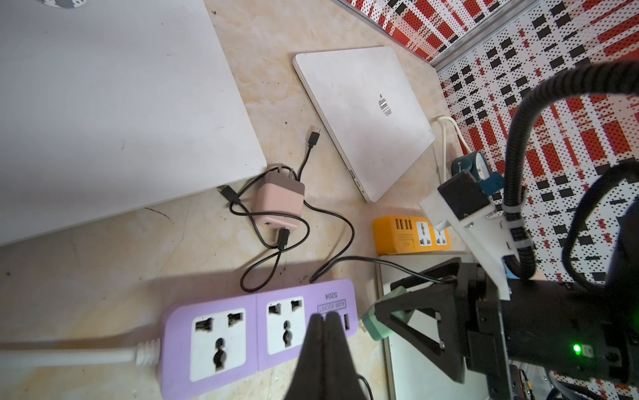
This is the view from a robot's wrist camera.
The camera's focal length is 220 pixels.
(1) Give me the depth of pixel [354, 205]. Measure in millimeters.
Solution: roughly 304 mm
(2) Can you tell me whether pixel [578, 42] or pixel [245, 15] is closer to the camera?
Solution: pixel [245, 15]
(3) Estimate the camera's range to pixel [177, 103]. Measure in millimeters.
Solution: roughly 182 mm
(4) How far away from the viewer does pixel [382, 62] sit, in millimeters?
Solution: roughly 435 mm
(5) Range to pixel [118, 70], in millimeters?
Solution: roughly 163 mm
